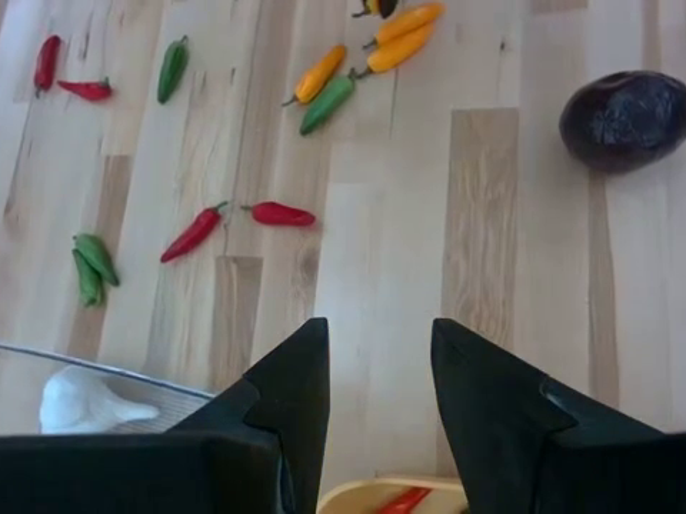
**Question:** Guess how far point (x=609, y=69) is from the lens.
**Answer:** Approx. 12.4 in

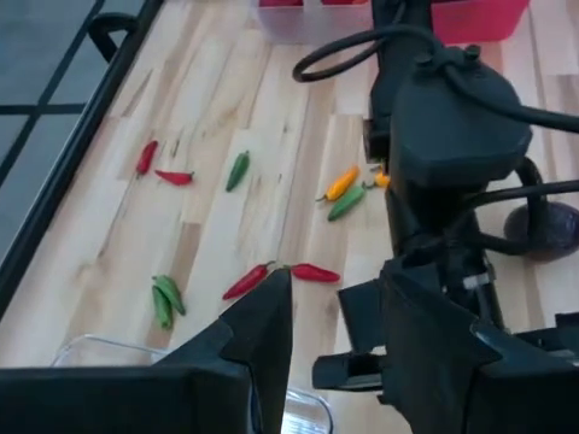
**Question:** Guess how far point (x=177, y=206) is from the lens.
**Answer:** Approx. 19.8 in

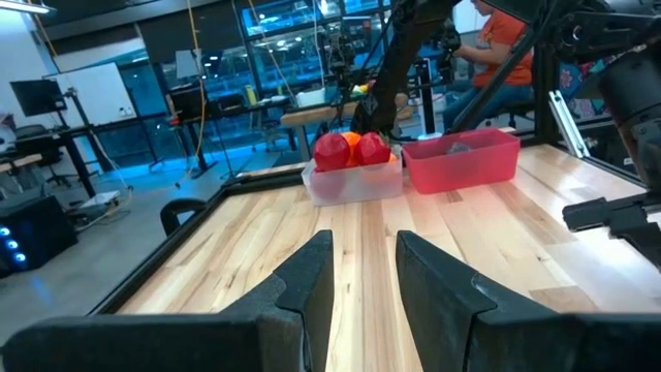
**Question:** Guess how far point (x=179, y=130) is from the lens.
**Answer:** Approx. 146.4 in

